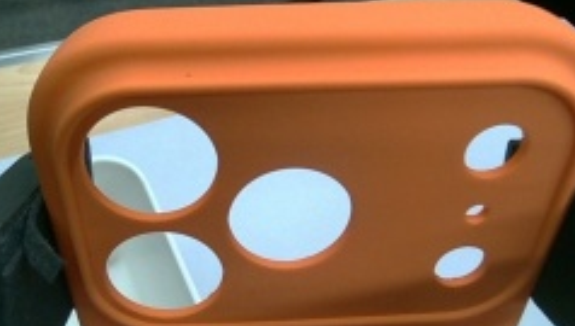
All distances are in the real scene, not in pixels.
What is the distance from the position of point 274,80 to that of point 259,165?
1.3cm

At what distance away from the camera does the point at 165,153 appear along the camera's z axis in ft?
1.236

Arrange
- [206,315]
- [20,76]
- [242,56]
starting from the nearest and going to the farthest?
1. [242,56]
2. [206,315]
3. [20,76]

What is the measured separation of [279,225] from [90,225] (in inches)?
11.75

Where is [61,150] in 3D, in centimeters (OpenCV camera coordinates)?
(-3.0, -0.2, 6.6)

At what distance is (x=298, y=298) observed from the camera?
0.085 metres

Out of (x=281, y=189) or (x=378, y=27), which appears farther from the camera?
(x=281, y=189)

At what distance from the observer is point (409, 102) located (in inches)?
2.70

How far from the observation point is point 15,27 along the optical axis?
1323mm

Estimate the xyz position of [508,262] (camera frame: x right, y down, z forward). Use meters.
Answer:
(0.035, 0.016, 0.086)

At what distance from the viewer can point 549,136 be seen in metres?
0.074

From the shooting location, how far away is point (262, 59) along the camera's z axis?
64mm

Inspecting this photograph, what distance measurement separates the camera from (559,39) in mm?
68

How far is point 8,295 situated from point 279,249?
0.974 ft

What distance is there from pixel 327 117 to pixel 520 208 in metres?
0.034

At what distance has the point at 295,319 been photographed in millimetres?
87

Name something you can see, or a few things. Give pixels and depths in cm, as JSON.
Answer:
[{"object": "case", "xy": [310, 271], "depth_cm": 8.2}]

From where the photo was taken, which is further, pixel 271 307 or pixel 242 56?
pixel 271 307
